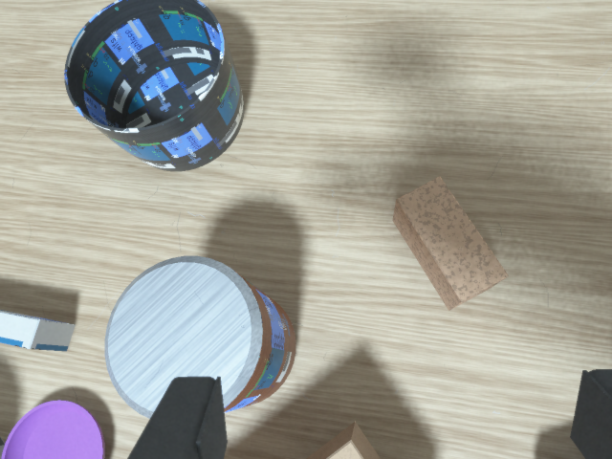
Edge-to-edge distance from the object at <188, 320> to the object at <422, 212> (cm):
9.4 cm
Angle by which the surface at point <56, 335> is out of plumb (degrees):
0°
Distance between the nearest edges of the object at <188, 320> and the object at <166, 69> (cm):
9.8 cm
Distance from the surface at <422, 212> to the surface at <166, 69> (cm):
24.6 cm
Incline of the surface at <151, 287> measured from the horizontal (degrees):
0°
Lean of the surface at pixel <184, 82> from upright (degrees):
90°
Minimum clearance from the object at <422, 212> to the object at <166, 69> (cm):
13.2 cm
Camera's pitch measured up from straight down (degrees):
19°
